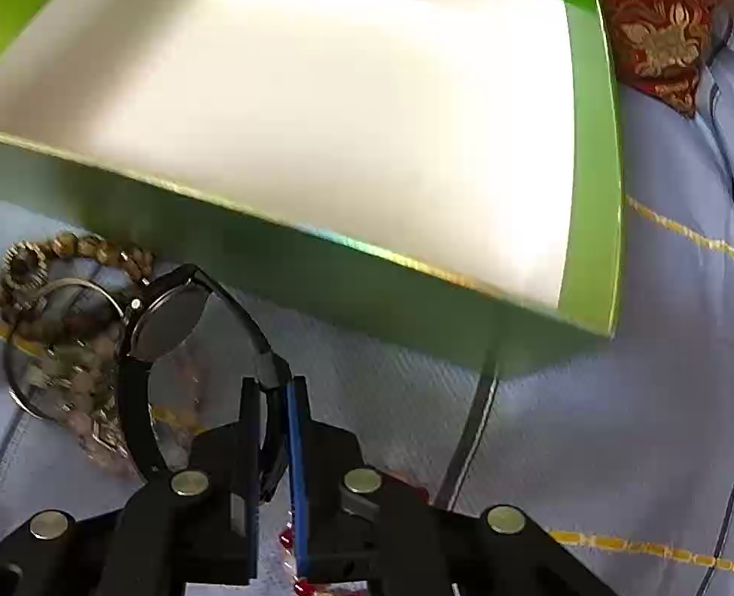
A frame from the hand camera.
green box visible: Yes.
black watch (x, y): (170,321)
